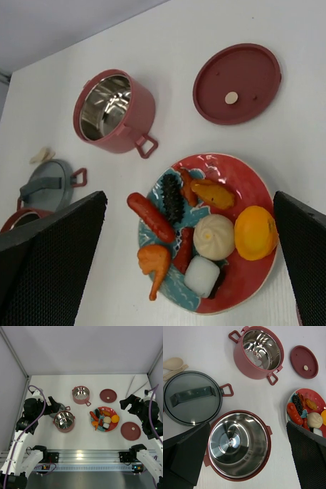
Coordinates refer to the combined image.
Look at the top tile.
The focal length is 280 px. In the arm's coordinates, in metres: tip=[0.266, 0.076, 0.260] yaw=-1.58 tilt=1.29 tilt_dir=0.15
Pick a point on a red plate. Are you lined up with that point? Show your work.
Red plate: at (247, 180)
Going straight down, the gripper lands at: (273, 232)
Offset right in the picture ≈ -0.033 m
Offset up in the picture ≈ 0.073 m
Picture right, in the arm's axes = (cos(yaw), sin(yaw)) = (cos(-1.58), sin(-1.58)) = (-0.009, -1.000)
Picture up, in the arm's axes = (-sin(yaw), cos(yaw)) = (1.000, -0.009)
Move = offset right · picture right + offset up · picture up = -0.033 · (-0.009, -1.000) + 0.073 · (1.000, -0.009) = (0.073, 0.032) m
New position = tip + move = (0.266, 0.076) + (0.073, 0.032) = (0.339, 0.108) m
Distance to move = √(0.073² + 0.032²) = 0.080 m
Lined up (within 0.02 m)? 0.080 ≥ 0.02, so no
